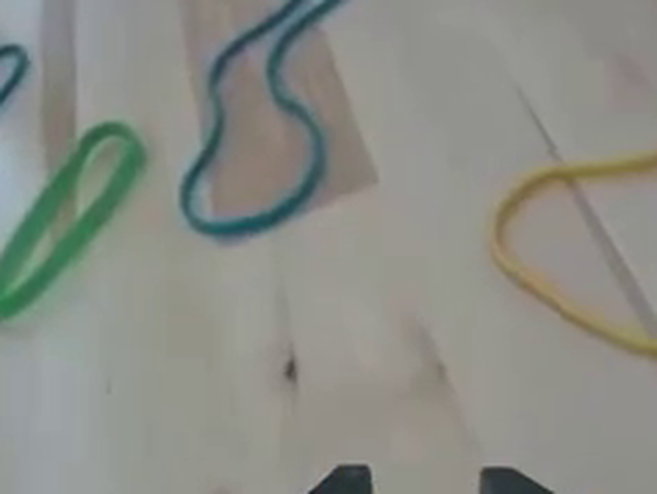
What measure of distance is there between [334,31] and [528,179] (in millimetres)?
102

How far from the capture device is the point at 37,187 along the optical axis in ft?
0.978

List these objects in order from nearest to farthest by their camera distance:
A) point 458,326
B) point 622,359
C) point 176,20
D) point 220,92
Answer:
point 622,359, point 458,326, point 220,92, point 176,20

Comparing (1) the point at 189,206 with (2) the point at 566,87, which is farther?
(1) the point at 189,206

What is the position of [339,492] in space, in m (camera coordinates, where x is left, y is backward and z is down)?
(-0.001, -0.095, 0.026)

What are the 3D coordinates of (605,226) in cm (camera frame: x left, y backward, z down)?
(-6.2, -20.3, -0.4)

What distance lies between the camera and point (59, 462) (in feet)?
0.699

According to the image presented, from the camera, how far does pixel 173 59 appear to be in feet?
1.055

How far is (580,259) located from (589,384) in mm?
33

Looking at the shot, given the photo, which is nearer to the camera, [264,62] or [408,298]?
[408,298]

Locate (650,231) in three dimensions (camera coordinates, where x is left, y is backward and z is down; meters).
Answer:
(-0.070, -0.198, -0.003)

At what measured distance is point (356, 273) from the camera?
0.221 meters

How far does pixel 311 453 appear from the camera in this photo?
0.189 m

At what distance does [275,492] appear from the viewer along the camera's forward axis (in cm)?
18.6

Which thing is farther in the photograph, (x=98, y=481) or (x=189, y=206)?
(x=189, y=206)

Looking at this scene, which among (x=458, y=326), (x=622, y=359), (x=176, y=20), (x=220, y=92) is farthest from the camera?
(x=176, y=20)

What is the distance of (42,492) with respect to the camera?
209 millimetres

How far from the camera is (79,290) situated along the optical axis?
254 millimetres

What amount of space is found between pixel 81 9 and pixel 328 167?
173mm

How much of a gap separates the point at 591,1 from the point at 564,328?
0.373 ft

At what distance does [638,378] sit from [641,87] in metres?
0.087

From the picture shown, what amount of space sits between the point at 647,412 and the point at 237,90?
174mm

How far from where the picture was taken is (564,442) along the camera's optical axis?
0.170 meters
